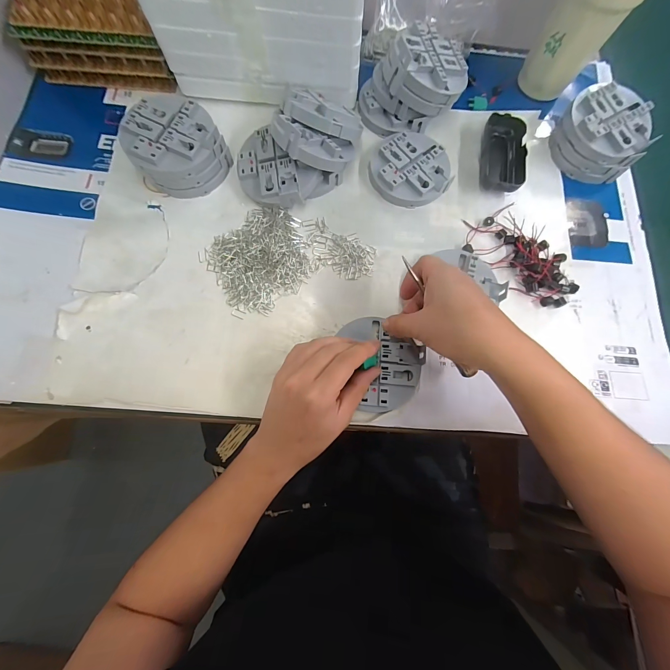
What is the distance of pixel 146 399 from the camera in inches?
12.59

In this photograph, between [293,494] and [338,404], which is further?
[293,494]

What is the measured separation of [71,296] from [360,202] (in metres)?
0.359

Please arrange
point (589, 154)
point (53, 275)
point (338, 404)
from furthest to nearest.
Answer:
point (589, 154), point (53, 275), point (338, 404)

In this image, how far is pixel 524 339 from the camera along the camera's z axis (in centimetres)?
23.5

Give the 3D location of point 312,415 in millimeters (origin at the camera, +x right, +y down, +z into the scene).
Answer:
(-19, 69, 259)

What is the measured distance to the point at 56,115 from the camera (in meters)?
0.407

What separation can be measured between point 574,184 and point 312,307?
400 mm

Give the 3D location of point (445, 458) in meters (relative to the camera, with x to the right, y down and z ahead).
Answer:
(0.169, 0.188, 0.463)

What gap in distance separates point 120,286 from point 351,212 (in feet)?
0.948

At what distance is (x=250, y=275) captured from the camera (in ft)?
1.175

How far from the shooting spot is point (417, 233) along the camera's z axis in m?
0.386

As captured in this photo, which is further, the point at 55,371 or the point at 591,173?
the point at 591,173

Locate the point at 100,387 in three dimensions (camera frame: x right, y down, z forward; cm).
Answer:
(-24.8, 5.6, 32.2)

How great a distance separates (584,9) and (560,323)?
1.192ft

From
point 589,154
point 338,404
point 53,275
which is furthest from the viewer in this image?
point 589,154

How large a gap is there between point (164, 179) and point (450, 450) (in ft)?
1.757

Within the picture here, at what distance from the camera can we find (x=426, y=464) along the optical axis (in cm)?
44.8

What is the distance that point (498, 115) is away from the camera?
1.339ft

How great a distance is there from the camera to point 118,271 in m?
0.355

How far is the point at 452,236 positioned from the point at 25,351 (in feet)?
1.650

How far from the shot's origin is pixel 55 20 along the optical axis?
35.9 cm
